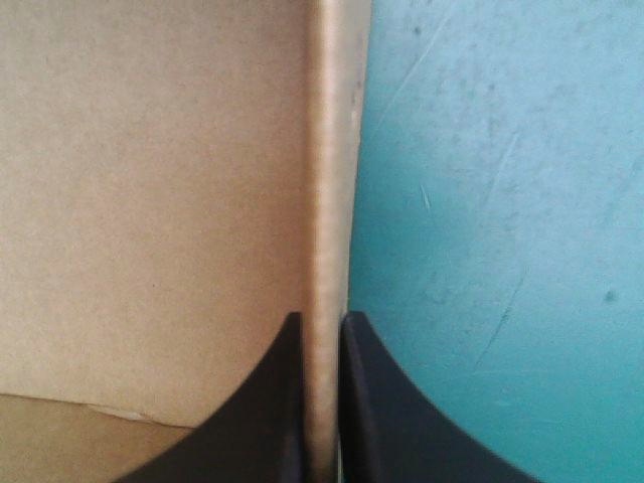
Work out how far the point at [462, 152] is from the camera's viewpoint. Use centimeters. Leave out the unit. 17.5
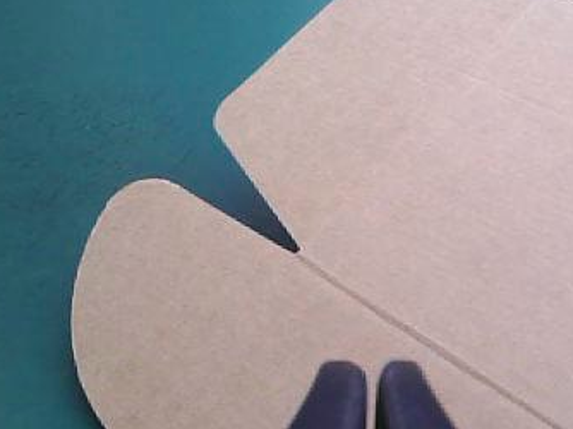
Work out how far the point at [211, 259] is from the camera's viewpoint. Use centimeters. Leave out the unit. 36.3
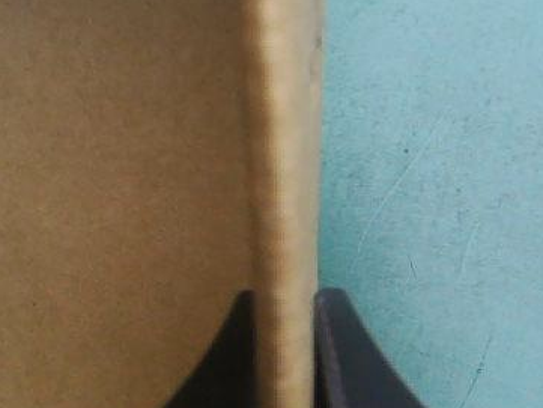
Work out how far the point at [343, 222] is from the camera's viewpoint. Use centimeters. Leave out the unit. 36.2
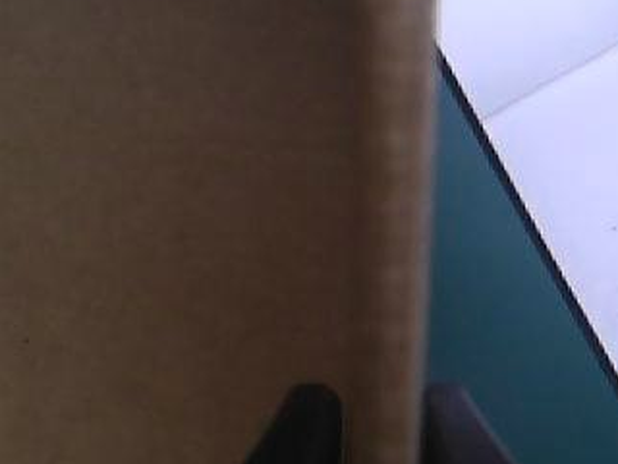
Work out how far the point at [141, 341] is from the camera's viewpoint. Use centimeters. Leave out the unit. 19.2
